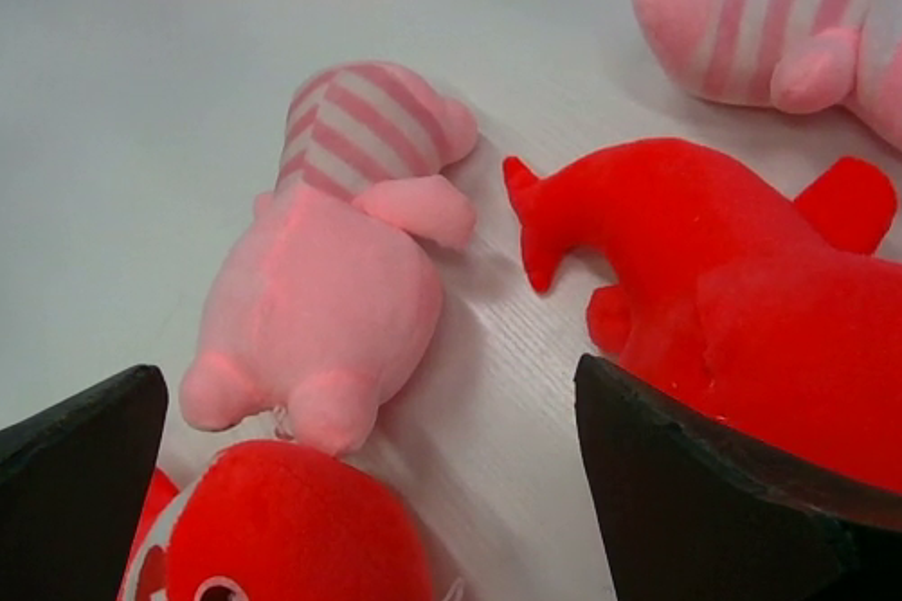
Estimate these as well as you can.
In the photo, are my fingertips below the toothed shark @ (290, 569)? No.
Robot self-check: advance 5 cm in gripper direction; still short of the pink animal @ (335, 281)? Yes.
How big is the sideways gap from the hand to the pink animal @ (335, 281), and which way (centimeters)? Probably 1.8 cm left.
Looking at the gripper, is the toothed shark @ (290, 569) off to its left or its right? Left for the toothed shark @ (290, 569).
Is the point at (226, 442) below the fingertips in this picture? Yes.
